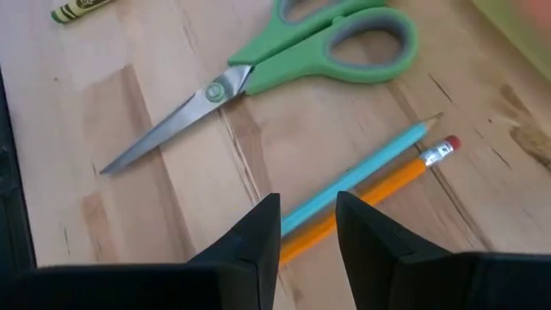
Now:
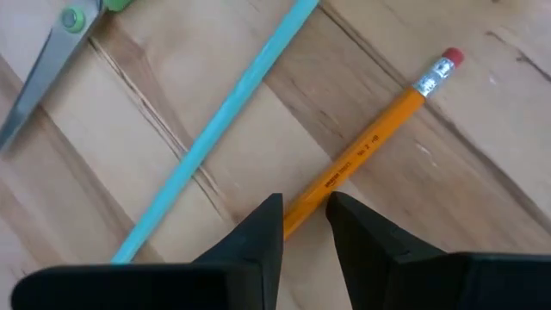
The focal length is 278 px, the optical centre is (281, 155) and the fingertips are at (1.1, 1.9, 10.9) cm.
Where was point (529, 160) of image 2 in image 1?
out of view
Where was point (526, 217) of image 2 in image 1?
out of view
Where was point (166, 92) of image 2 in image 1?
[267, 167]
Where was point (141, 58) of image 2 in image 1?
[256, 135]
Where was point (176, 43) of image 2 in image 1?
[287, 132]
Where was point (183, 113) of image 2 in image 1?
[277, 187]
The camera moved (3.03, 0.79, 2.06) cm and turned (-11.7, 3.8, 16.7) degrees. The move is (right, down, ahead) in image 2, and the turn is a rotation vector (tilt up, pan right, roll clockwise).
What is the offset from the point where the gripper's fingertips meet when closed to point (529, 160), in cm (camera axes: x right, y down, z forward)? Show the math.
Same point in image 1: out of view, so can't triangulate
Depth by eye ≈ 9.8 cm
Right of the camera ≈ 8.9 cm
Down from the camera ≈ 0.2 cm
From the fingertips = (right, down, depth) − fingertips = (8.9, 0.2, 9.8) − (1.1, 1.9, 10.9) = (7.8, -1.7, -1.1) cm
Between the fingers? no
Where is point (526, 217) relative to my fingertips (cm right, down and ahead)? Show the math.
Same point in image 1: out of view, so can't triangulate
Depth by eye ≈ 9.9 cm
Right of the camera ≈ 8.9 cm
Down from the camera ≈ 2.2 cm
From the fingertips = (right, down, depth) − fingertips = (8.9, 2.2, 9.9) − (1.1, 1.9, 10.9) = (7.8, 0.3, -1.0) cm
Between the fingers? no
